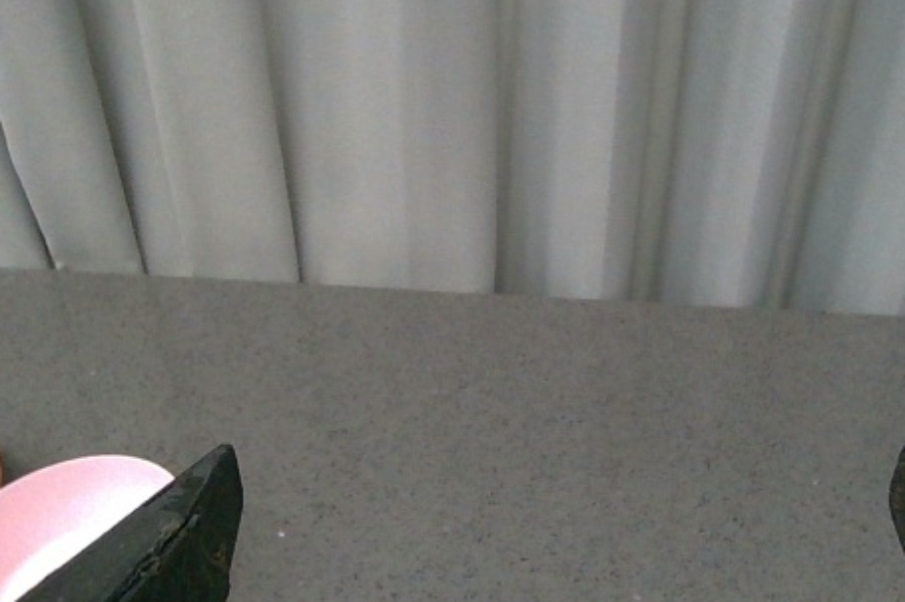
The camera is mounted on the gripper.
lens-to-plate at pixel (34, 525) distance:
17.0 in
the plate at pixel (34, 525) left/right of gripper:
left
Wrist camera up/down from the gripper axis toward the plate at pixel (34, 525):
down
